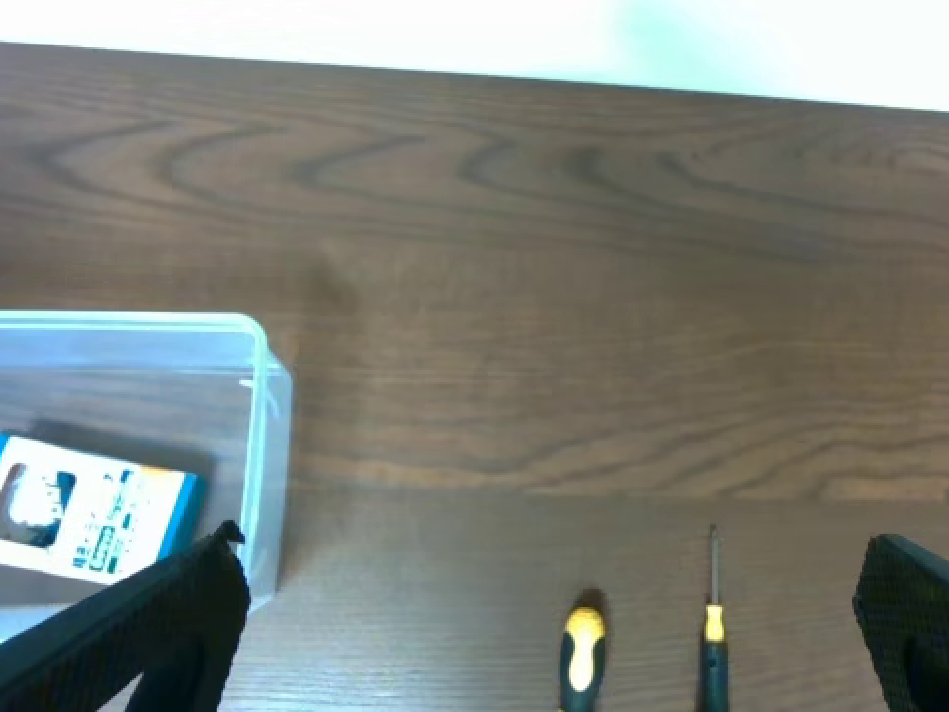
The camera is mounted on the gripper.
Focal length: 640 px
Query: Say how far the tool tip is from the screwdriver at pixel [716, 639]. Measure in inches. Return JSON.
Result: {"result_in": 15.5}
